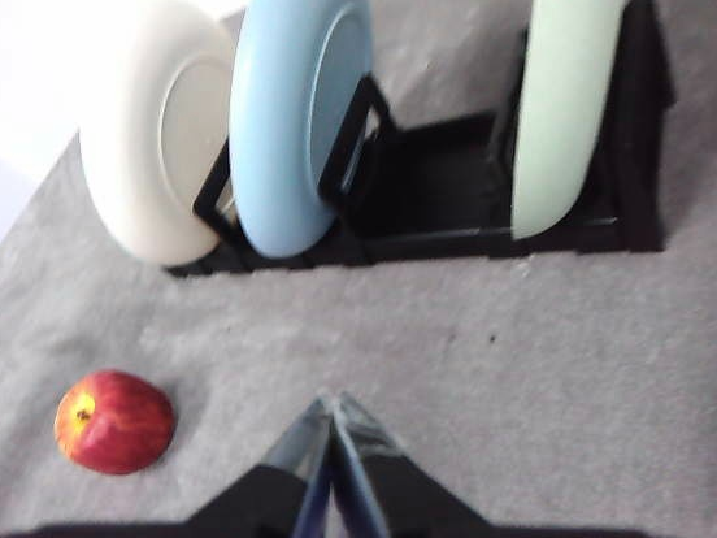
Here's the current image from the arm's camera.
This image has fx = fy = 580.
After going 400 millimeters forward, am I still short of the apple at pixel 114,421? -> No
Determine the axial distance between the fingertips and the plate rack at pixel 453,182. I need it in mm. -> 293 millimeters
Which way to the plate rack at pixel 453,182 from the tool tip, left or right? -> Right
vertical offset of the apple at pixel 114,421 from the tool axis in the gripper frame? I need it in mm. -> Down by 145 millimeters
